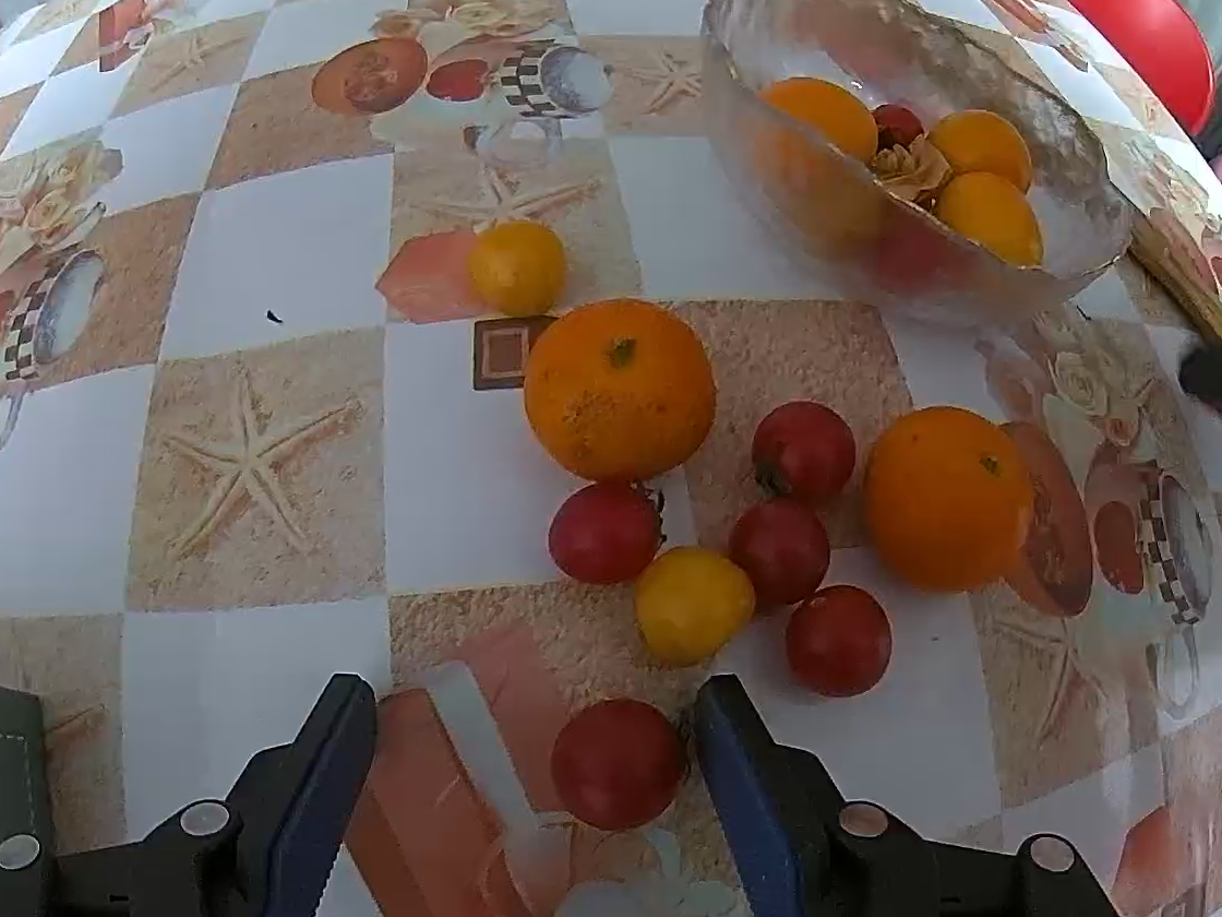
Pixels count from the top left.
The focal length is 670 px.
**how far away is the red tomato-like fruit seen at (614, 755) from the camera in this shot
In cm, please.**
10.5 cm.

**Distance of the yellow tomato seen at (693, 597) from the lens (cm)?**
11.3 cm.

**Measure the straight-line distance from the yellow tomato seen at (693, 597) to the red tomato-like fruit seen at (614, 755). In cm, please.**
3.0 cm.

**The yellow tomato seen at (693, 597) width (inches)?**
0.8 in.

